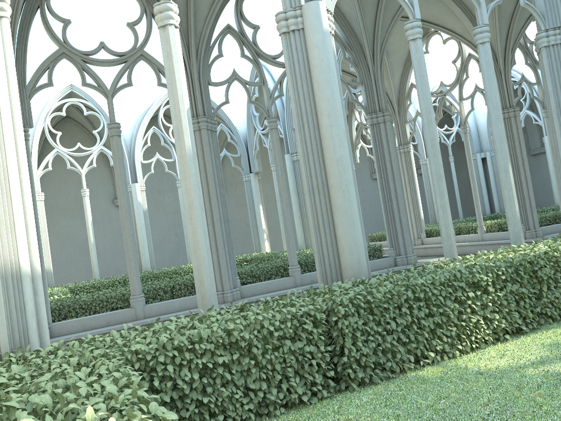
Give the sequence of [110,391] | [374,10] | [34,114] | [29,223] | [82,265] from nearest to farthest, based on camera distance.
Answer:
1. [110,391]
2. [29,223]
3. [374,10]
4. [34,114]
5. [82,265]

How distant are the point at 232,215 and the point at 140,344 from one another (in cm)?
1997

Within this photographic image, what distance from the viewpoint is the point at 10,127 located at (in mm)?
4221

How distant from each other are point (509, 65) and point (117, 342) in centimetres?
1375

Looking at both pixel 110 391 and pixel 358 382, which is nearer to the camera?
pixel 110 391

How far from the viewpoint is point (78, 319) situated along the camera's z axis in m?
8.51

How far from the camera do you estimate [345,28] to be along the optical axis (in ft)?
38.6

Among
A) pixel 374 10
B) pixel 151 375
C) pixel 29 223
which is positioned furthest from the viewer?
pixel 374 10

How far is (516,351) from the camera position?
184 inches

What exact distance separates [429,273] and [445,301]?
31cm

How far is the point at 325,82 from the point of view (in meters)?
5.43

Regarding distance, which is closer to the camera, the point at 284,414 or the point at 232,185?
the point at 284,414

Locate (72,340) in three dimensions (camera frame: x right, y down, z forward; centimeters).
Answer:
(-350, 218, 817)

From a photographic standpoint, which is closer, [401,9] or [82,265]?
[401,9]

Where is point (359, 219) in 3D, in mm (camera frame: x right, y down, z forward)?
(930, 106, 5709)

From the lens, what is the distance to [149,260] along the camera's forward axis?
1720 centimetres

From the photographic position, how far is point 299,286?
1038 centimetres

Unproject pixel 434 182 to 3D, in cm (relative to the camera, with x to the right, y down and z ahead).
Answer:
(201, -36, 637)

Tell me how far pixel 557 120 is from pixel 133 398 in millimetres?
7669

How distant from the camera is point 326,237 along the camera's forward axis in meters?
5.49

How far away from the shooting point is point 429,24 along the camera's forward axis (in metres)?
14.6

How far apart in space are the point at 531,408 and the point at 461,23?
13.1m

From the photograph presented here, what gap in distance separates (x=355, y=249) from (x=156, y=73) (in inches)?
249
